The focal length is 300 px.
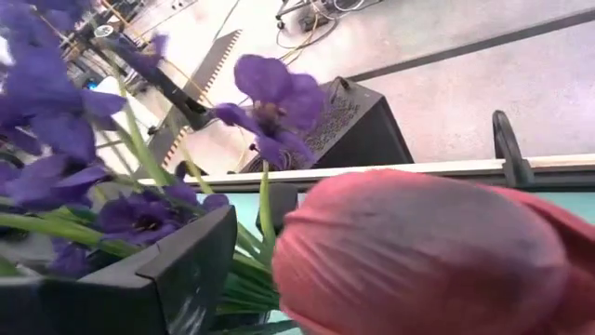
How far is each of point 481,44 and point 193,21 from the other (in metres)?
3.712

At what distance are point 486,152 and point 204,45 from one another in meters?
3.116

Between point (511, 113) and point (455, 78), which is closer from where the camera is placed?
point (511, 113)

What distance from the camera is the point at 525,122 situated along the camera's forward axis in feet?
3.977

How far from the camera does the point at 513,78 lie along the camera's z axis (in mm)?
1353

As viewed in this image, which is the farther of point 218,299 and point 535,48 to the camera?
point 535,48

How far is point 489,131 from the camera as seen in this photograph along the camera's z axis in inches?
50.02

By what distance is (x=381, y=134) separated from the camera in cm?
97.0

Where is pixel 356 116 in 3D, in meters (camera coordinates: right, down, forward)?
(0.168, -0.159, 0.909)

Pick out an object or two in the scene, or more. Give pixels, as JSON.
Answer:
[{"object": "dark red tulip bud", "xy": [428, 251]}]

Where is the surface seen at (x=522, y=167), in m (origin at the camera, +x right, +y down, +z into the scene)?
(0.220, -0.001, 0.294)

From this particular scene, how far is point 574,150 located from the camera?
1.065 m

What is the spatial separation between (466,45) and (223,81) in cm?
196.2

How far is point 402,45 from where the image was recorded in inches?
73.36

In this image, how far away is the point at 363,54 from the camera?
2001 millimetres

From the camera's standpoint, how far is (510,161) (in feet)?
0.997

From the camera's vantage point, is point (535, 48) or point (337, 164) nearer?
point (337, 164)

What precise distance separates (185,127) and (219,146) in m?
0.644
